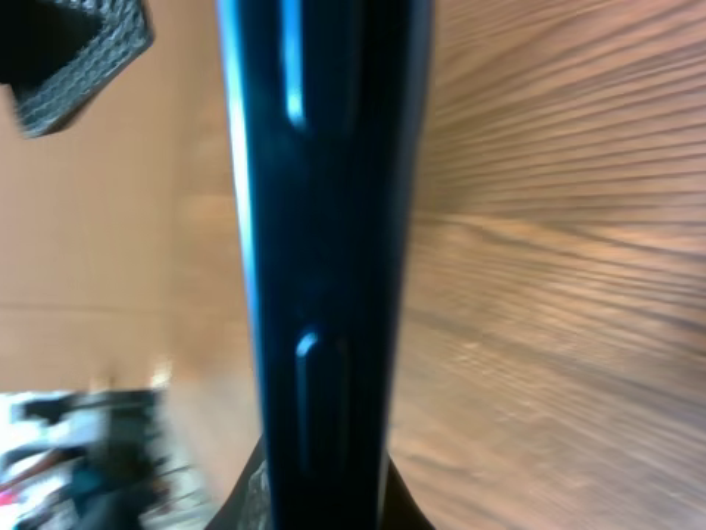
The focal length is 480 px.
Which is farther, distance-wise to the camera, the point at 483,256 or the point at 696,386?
the point at 483,256

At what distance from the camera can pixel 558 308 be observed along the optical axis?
271 mm

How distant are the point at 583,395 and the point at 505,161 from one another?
14.7 cm

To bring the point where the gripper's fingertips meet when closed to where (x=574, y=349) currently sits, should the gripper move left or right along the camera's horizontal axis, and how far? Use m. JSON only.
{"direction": "right", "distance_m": 0.124}

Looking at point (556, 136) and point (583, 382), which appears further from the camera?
point (556, 136)

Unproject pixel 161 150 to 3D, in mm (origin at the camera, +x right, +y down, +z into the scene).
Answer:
(-352, -209, 859)

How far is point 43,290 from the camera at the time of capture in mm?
796

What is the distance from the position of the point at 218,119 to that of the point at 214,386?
42.1 centimetres

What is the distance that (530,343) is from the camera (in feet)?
0.932

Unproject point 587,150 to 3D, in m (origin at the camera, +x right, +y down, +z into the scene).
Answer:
(0.129, -0.063, 0.265)

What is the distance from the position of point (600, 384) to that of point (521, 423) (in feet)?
0.181

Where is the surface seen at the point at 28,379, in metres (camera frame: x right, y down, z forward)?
(-0.559, 0.197, 0.799)

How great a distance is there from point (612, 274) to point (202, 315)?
0.633 metres

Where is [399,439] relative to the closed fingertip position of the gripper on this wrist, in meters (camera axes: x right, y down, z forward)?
(0.039, 0.099, 0.272)

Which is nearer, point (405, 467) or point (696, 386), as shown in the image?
point (696, 386)

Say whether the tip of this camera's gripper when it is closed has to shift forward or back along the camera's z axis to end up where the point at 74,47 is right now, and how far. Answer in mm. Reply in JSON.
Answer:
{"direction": "forward", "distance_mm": 70}

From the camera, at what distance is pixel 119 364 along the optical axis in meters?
0.873

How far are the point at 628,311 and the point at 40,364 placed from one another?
89.7 centimetres

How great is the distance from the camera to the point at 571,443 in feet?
0.852

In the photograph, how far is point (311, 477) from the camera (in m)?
0.056

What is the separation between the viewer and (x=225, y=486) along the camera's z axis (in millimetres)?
629

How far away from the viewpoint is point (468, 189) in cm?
33.1

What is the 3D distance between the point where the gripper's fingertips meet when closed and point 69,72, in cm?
16.3

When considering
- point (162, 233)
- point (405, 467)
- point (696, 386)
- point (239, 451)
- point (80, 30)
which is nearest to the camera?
point (80, 30)

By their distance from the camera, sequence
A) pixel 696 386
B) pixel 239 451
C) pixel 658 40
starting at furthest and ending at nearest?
pixel 239 451
pixel 658 40
pixel 696 386

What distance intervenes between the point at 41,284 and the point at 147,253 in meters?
0.179

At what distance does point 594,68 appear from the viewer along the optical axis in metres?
0.265
